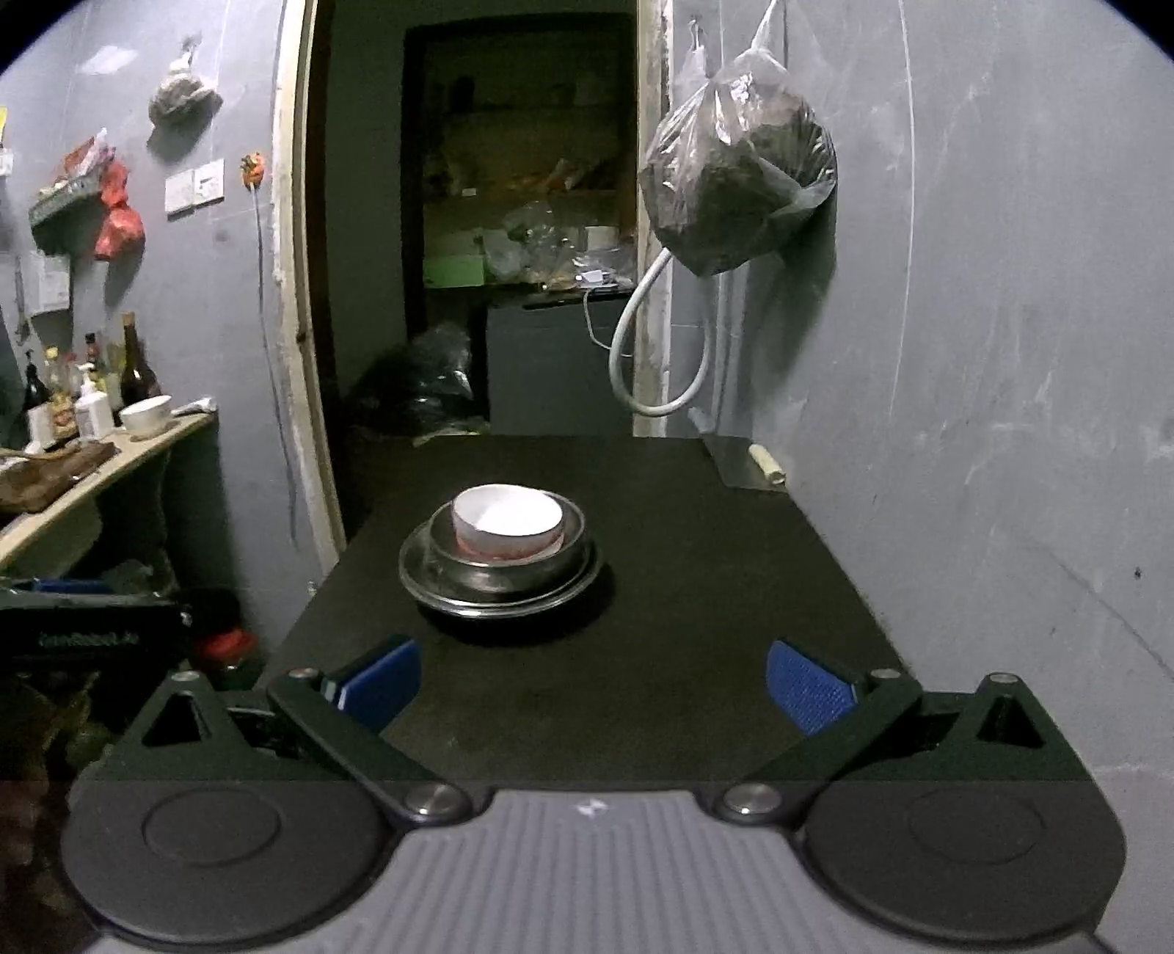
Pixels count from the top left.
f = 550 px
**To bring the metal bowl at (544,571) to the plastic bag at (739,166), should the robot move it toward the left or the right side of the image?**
right

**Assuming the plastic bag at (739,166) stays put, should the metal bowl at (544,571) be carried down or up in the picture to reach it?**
up

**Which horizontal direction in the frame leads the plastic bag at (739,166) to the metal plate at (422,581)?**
left

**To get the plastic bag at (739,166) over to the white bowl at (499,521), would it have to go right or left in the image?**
left

